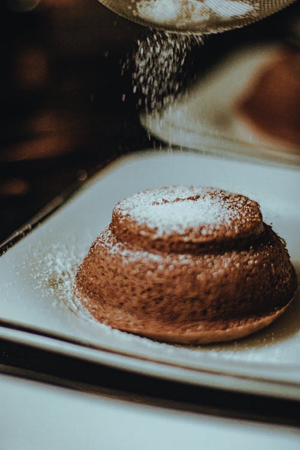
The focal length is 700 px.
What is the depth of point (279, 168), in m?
0.361
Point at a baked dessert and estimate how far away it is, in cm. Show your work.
Location: (186, 267)
Opposite edges: (80, 267), (292, 267)
Size in pixels = 292 - 80 = 212 px
Physical size ≈ 7.6 cm
Distance = focal length * physical size / size in pixels = 700 * 7.6 / 212 = 25.1 cm
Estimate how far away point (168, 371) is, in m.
0.217
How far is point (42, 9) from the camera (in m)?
0.344
